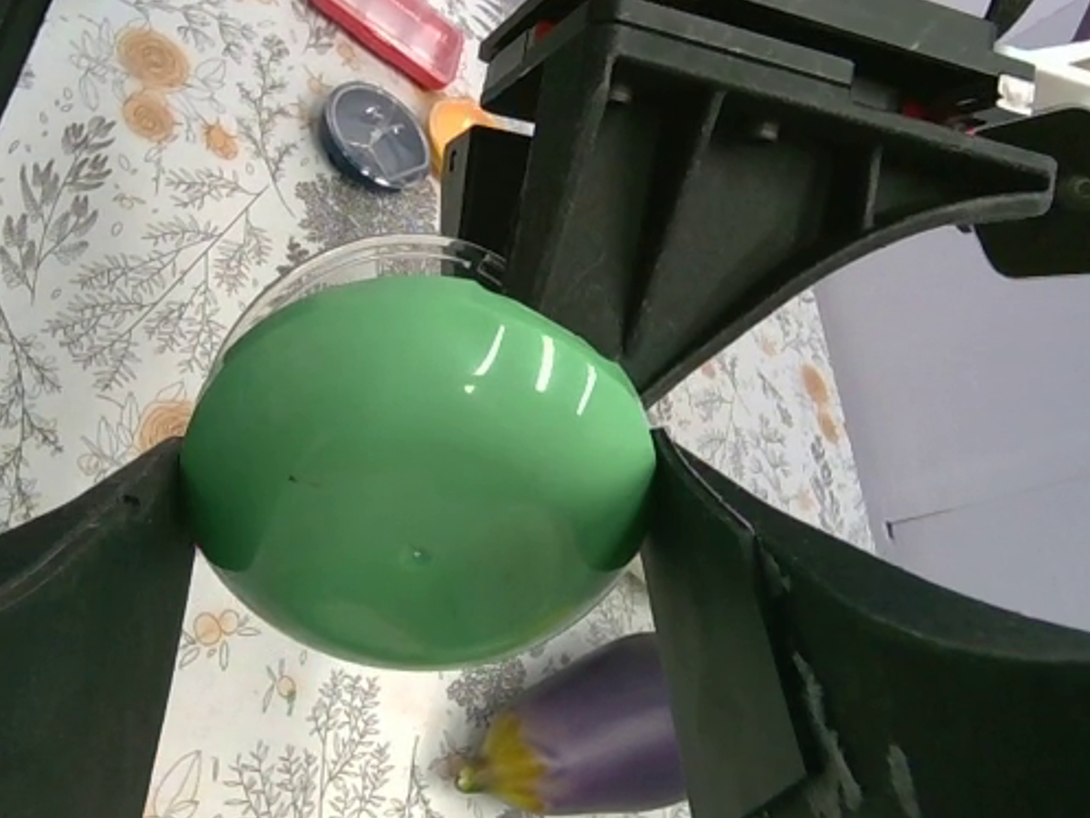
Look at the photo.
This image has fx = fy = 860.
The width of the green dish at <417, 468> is 65 millimeters.
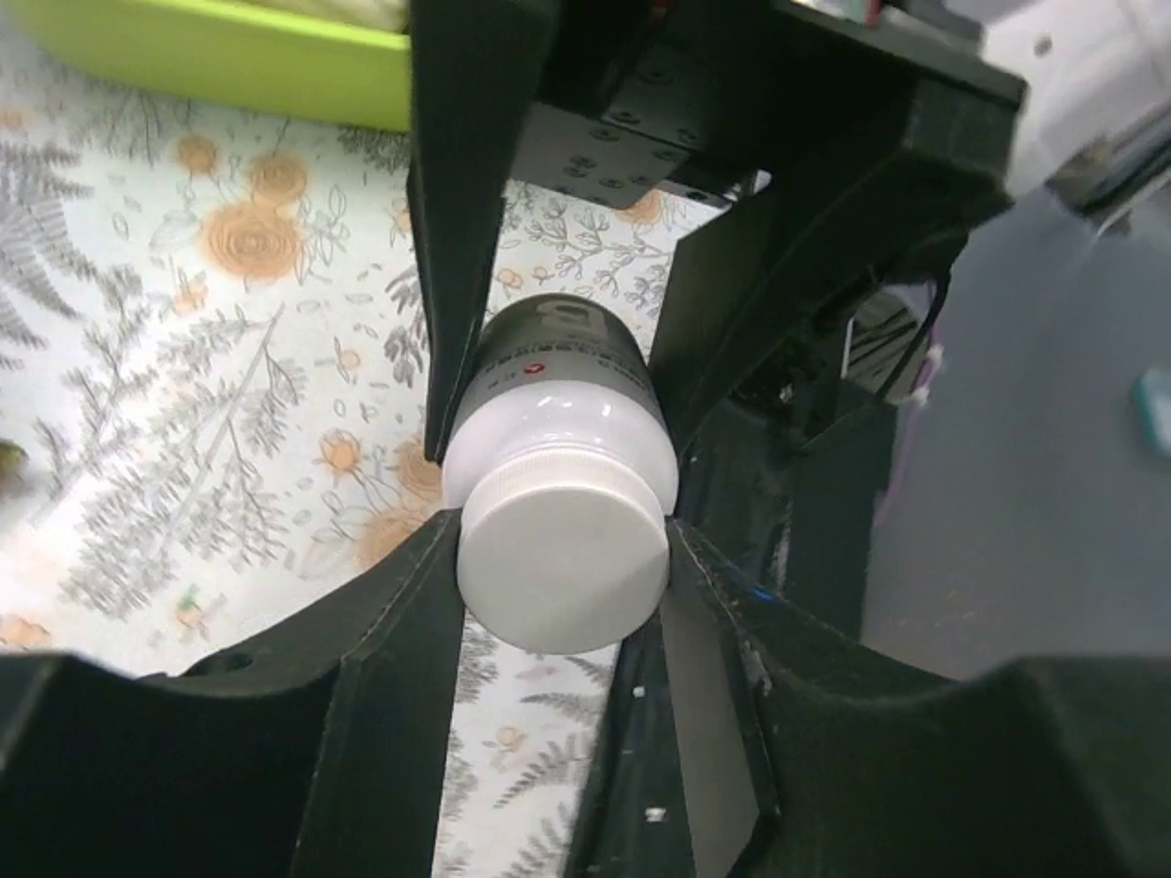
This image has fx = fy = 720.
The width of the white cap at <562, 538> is 37 millimeters.
